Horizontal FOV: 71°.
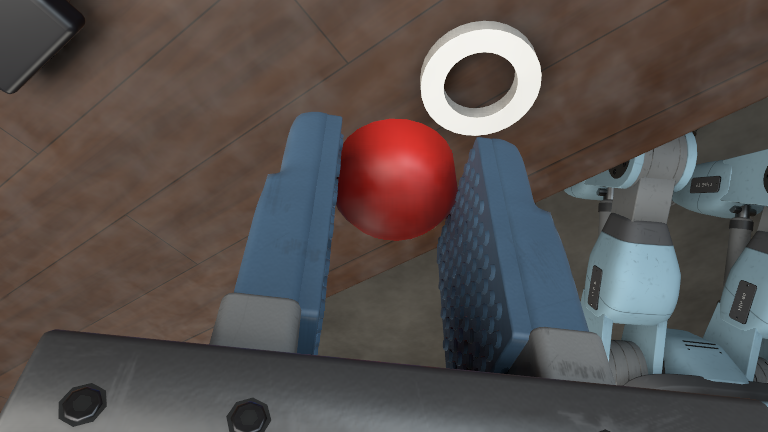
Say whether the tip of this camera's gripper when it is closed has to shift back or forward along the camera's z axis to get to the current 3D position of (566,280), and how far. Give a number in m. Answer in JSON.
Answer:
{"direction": "back", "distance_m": 0.039}

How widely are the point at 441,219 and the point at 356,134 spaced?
0.094 ft

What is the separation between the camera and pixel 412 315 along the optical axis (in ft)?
7.088

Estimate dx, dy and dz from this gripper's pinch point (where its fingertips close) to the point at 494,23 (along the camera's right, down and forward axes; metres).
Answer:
(0.102, -0.175, 0.375)

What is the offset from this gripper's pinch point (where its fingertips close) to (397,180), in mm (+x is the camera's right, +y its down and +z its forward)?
(0, -1, -12)

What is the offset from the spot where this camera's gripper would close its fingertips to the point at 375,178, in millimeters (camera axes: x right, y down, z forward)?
(-5, -1, -12)

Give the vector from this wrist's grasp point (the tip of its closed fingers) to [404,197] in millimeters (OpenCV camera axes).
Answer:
(2, 3, -10)

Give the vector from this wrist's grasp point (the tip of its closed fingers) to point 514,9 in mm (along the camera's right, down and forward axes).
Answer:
(120, -187, 370)

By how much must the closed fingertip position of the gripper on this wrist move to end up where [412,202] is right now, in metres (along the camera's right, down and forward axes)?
(0.004, 0.004, -0.009)

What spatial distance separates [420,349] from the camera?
2334mm

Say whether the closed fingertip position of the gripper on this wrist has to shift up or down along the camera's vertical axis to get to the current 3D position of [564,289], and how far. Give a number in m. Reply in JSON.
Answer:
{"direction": "down", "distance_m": 0.019}

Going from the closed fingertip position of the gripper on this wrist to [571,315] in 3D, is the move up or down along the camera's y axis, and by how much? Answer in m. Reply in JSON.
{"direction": "down", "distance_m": 0.023}

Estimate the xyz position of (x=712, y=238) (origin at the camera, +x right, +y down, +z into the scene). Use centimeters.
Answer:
(112.0, 7.7, 182.4)

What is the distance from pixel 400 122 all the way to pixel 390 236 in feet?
0.092

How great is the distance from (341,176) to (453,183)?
2.6cm

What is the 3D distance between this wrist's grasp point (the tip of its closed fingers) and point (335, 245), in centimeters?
60.6

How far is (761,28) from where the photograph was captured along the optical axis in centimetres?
51.0

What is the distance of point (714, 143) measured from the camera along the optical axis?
1551mm

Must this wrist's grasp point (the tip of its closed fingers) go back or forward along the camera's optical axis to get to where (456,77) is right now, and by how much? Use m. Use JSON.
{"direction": "forward", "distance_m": 0.420}

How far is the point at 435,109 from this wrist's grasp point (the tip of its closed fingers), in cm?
44.2
